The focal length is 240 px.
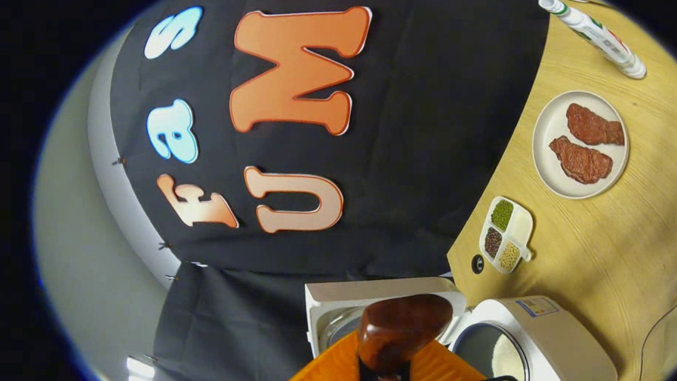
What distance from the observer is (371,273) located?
0.799m

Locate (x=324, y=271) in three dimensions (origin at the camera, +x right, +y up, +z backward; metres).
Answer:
(-0.060, -0.333, -0.825)

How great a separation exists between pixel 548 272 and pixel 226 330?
1127mm

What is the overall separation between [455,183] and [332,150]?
357 mm

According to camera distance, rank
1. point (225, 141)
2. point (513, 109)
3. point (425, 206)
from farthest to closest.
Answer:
1. point (425, 206)
2. point (225, 141)
3. point (513, 109)

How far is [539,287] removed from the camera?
0.961 feet

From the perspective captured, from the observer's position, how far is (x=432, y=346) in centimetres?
8.9

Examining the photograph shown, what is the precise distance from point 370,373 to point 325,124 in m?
0.546

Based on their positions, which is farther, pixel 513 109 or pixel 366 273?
pixel 366 273

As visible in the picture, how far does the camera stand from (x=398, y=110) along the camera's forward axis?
1.668ft

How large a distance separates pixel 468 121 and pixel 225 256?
0.930 metres

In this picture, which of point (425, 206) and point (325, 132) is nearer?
point (325, 132)

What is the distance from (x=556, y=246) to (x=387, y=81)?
0.510 metres

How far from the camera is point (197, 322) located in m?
0.772

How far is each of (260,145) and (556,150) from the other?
65.7 cm

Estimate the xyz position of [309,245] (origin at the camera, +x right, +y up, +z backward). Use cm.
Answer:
(-10.3, -20.8, -78.3)

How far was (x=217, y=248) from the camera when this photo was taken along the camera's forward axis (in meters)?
0.795

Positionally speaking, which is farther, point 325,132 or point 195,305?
point 195,305

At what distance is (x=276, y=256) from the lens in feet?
2.615

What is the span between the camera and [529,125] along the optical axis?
1.264 feet

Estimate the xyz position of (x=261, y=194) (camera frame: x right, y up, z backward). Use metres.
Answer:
(-0.228, -0.009, -0.681)

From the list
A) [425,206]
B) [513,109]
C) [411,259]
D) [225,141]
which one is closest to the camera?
[513,109]

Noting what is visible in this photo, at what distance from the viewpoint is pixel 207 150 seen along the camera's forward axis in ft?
1.956
